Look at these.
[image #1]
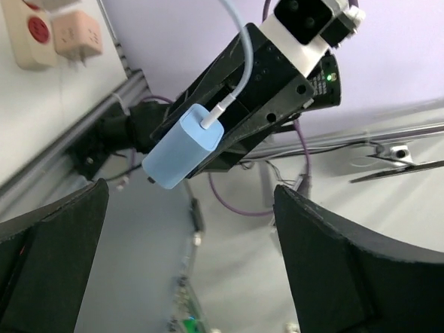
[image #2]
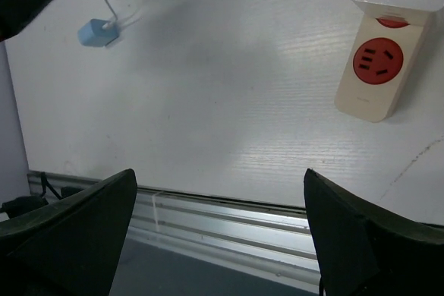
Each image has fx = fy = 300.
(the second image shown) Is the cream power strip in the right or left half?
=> Right
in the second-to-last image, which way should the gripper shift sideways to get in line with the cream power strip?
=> Left
